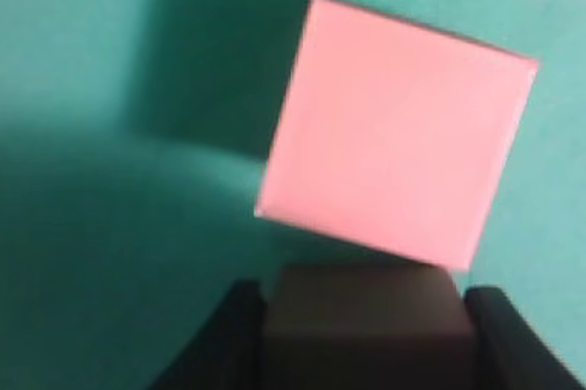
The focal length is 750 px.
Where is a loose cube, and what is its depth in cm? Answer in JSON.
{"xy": [397, 132], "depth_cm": 9.7}
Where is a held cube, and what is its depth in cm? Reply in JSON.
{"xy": [361, 366], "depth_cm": 9.6}
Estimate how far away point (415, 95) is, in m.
0.096
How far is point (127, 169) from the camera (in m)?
0.127
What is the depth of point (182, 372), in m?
0.089
